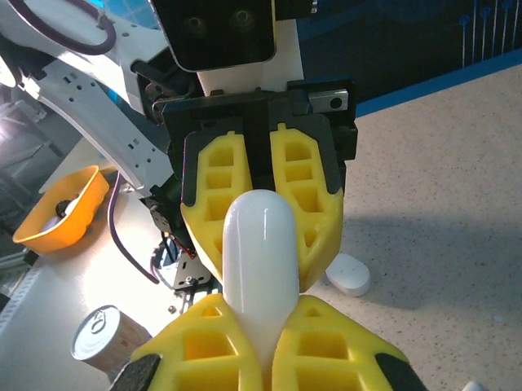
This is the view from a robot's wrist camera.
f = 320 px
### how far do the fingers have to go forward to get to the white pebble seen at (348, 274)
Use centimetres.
About 24 cm.

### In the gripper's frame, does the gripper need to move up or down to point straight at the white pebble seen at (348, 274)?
Down.

